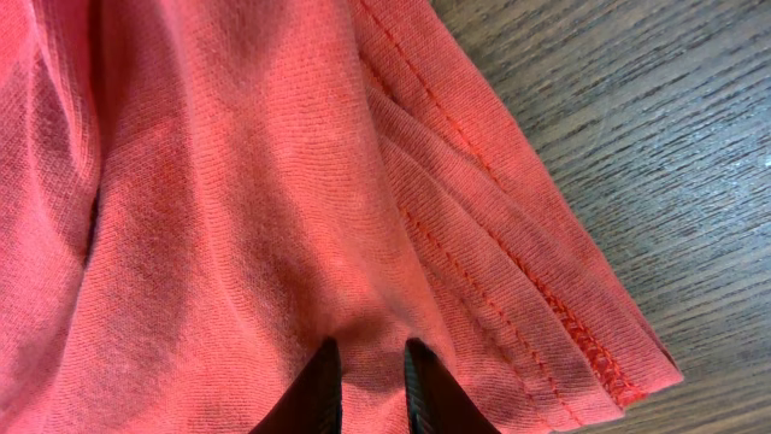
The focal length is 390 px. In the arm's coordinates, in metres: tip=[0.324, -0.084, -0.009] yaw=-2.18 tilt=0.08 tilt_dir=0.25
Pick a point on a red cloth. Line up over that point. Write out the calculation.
Red cloth: at (274, 142)
Spot straight below the gripper: (381, 359)
Gap right in the image ≈ -0.021 m
Gap up in the image ≈ 0.053 m
Image right, in the arm's axes = (cos(yaw), sin(yaw)) = (cos(-2.18), sin(-2.18)) = (-0.572, -0.820)
Image up, in the arm's axes = (-sin(yaw), cos(yaw)) = (0.820, -0.572)
Move = gap right * image right + gap up * image up = -0.021 * (-0.572, -0.820) + 0.053 * (0.820, -0.572) = (0.055, -0.013) m
New position = tip + move = (0.324, -0.084) + (0.055, -0.013) = (0.379, -0.097) m
Length of the move = sqrt(0.055^2 + (-0.013)^2) = 0.057 m
Lined up to begin with (within 0.02 m)? 0.057 >= 0.02, so no
